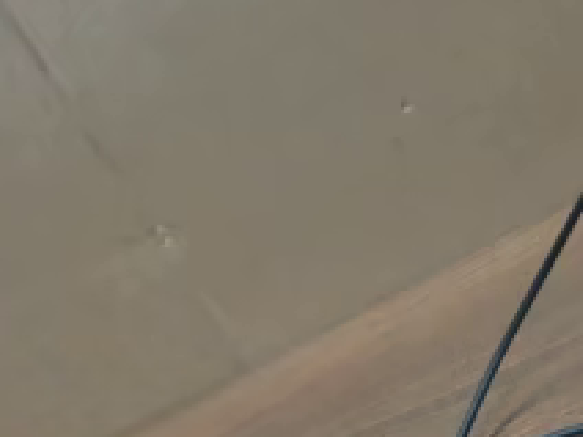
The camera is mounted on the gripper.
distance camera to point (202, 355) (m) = 0.670
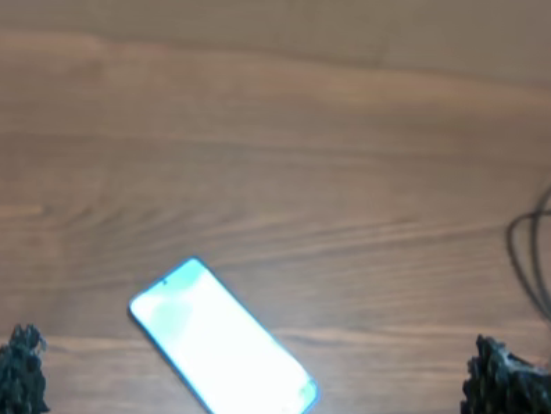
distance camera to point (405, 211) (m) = 0.503
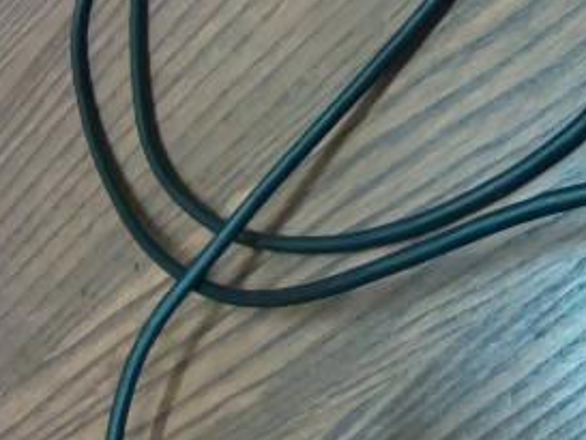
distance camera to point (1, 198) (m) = 0.277
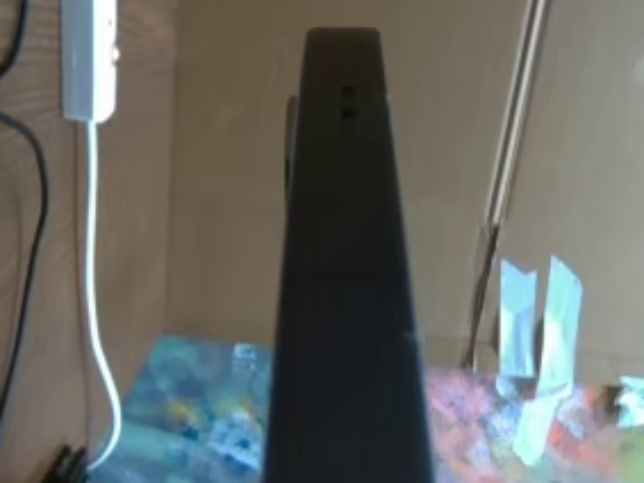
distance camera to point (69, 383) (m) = 0.643
